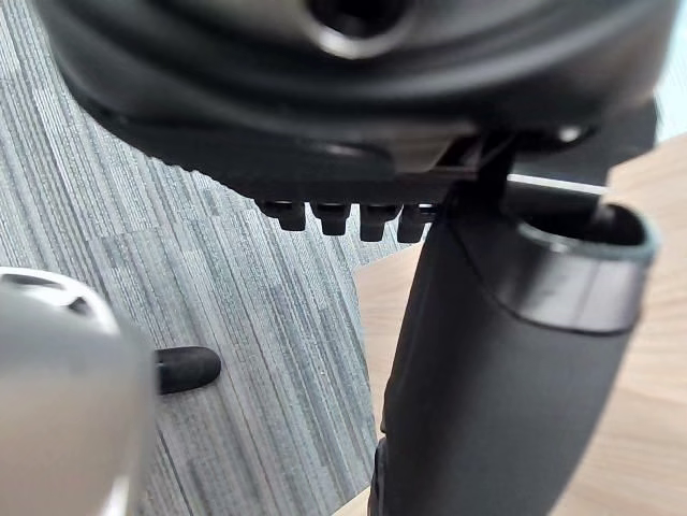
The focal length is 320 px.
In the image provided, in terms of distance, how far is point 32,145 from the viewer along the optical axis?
479mm

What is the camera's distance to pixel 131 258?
520mm

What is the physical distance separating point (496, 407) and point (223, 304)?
0.59 meters

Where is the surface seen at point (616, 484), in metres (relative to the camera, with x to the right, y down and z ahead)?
(0.228, 0.185, 0.274)

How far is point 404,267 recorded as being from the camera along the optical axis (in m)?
0.50

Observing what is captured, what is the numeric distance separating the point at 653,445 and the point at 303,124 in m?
0.35

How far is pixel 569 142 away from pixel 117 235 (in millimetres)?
628

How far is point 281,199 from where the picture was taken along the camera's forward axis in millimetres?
88

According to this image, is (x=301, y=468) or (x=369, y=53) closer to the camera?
(x=369, y=53)

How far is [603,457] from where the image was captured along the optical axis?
0.921 ft

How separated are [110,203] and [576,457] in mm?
652

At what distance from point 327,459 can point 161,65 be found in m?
0.70

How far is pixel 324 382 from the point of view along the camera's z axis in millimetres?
641

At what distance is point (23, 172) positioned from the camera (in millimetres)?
469

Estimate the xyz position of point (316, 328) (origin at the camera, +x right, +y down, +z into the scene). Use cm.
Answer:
(-8.2, 11.3, 65.2)

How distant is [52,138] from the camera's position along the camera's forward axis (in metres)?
0.49

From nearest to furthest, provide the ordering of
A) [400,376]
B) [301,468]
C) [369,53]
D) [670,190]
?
[369,53], [400,376], [670,190], [301,468]

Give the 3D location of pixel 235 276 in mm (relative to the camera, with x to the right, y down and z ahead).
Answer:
(-223, 7, 593)

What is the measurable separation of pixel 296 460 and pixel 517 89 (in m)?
0.68

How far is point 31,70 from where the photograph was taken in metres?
0.49

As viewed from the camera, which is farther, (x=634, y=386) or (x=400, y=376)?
(x=634, y=386)

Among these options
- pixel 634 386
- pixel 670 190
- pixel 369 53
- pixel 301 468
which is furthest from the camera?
pixel 301 468

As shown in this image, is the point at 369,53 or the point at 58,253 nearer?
the point at 369,53
